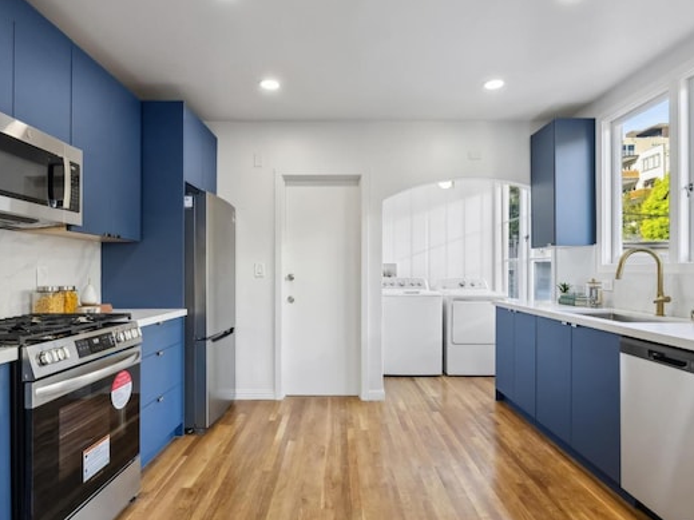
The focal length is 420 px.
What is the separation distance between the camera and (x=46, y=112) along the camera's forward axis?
196cm

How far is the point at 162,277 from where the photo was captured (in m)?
2.87

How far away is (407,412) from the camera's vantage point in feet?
11.1

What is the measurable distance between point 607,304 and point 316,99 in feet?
8.84

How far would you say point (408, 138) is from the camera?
12.5 ft

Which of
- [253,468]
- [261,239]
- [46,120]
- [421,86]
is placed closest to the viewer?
[46,120]

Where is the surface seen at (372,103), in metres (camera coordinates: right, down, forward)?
(0.20, -1.25, 3.36)

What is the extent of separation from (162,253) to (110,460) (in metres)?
1.42

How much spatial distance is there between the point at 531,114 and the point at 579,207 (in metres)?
0.92

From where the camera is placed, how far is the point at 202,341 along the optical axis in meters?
2.95

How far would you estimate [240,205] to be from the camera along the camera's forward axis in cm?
373

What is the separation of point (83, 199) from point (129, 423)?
1.21 m

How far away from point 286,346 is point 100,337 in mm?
2181

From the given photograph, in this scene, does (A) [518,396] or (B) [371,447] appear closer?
(B) [371,447]

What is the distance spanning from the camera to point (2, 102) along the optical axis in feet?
5.58

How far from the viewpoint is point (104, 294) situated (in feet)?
9.43

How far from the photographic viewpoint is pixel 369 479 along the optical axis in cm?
230

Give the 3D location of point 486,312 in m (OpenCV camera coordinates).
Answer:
(1.49, 0.56, 4.52)

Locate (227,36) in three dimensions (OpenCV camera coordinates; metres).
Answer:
(-0.68, -1.27, 2.36)

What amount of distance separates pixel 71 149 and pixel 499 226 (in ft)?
15.6

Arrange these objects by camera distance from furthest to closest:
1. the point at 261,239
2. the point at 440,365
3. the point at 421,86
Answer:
the point at 440,365 → the point at 261,239 → the point at 421,86

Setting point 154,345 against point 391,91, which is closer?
point 154,345

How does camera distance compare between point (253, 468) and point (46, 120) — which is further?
point (253, 468)
